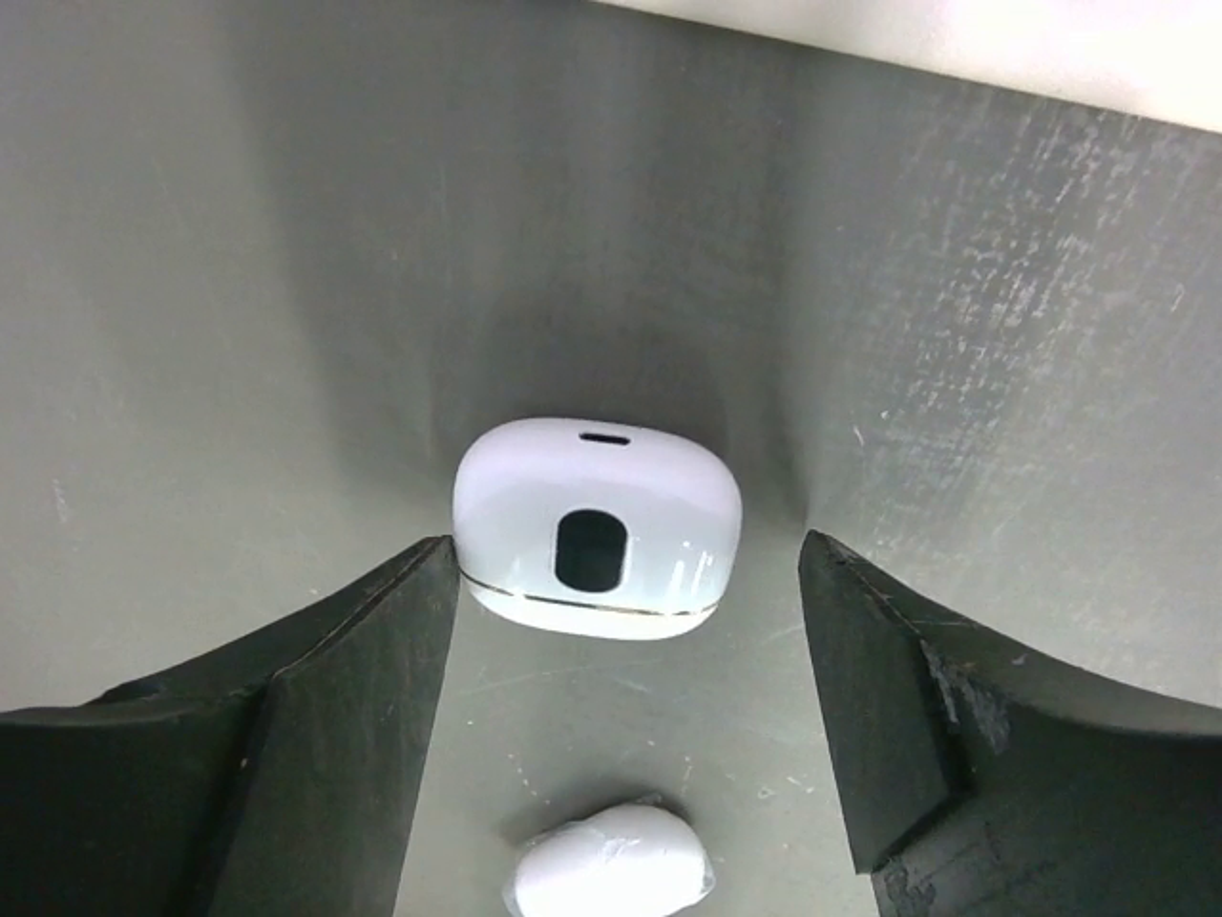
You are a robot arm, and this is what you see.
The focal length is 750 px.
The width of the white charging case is 5 centimetres.
